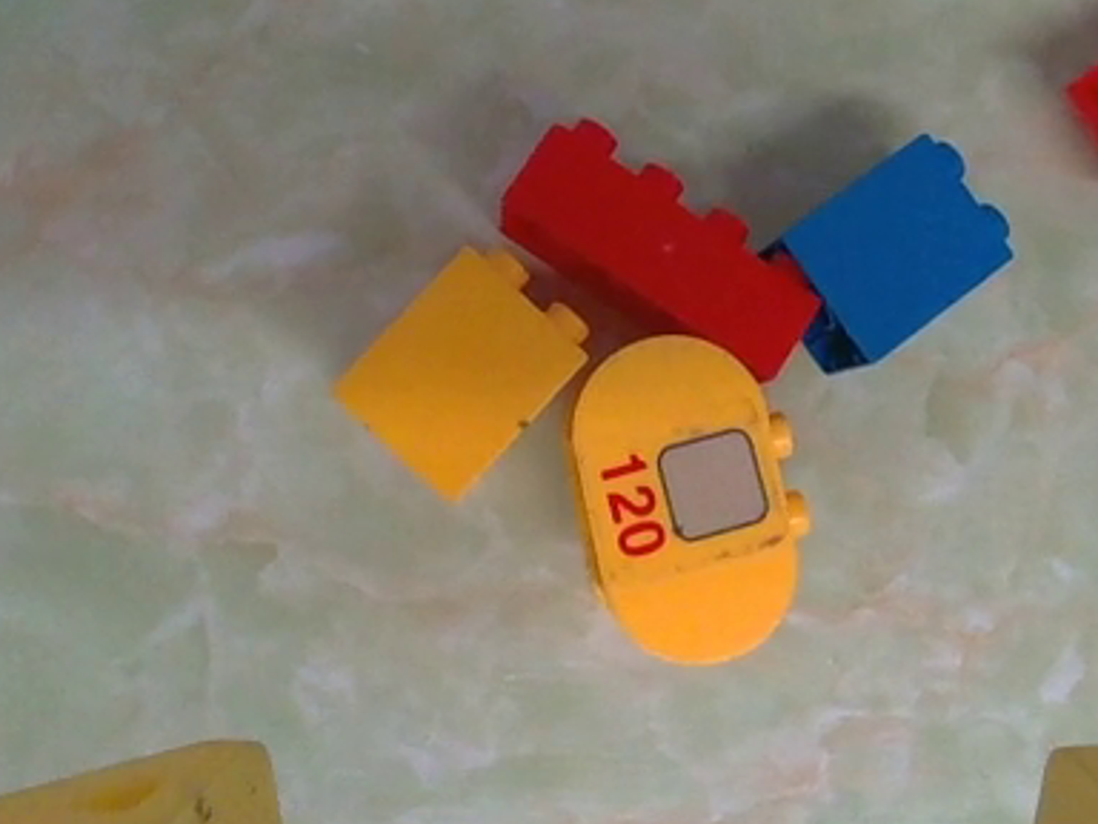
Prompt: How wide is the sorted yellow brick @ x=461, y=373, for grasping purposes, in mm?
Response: 38 mm

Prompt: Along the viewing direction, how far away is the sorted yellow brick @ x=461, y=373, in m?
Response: 0.21 m

